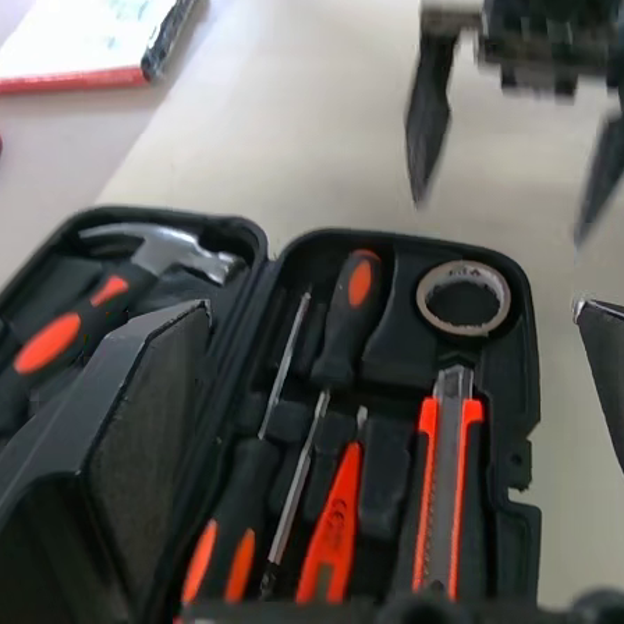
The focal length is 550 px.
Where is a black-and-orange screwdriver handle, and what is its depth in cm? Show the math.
Position in the image: (353, 316)
Edge pixels: (327, 313), (374, 326)
Size in the image = sqrt((374 - 327)^2 + (326 - 313)^2) = 49 px
Actual size: about 2.4 cm
Distance from the camera = focal length * actual size / size in the image = 550 * 2.4 / 49 = 26.9 cm
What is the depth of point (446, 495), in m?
0.222
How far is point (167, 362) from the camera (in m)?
0.080
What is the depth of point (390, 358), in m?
0.261
